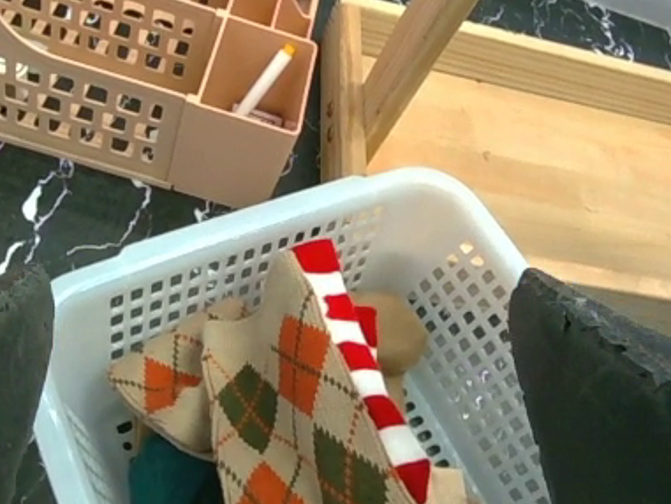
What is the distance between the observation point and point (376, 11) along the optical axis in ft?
1.926

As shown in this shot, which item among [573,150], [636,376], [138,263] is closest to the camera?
[636,376]

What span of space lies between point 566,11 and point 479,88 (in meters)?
0.190

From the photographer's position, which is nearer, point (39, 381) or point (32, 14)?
point (39, 381)

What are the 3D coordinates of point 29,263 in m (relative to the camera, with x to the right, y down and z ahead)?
(-0.183, 0.007, 0.444)

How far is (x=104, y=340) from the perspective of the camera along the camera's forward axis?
1.198 ft

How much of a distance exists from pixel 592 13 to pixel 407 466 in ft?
2.066

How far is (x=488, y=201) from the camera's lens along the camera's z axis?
0.581m

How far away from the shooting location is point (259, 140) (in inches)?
17.80

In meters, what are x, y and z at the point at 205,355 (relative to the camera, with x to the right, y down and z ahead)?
(-0.060, 0.047, 0.349)

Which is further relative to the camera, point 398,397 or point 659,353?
point 398,397

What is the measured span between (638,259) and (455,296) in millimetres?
226

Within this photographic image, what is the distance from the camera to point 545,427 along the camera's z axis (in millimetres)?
134

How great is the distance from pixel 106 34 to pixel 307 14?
15.8cm

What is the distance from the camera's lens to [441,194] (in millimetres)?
432

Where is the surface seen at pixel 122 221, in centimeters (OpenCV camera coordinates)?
(-13.6, -2.0, 47.9)

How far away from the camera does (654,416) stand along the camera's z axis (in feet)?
0.309

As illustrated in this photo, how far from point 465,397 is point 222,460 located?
19.2 cm

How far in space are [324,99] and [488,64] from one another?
0.158 m

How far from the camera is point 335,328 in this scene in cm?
34.1

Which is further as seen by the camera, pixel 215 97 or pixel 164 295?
pixel 215 97

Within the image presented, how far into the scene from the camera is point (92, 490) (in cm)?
29.9

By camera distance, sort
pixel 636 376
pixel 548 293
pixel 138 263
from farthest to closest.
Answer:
pixel 138 263 > pixel 548 293 > pixel 636 376
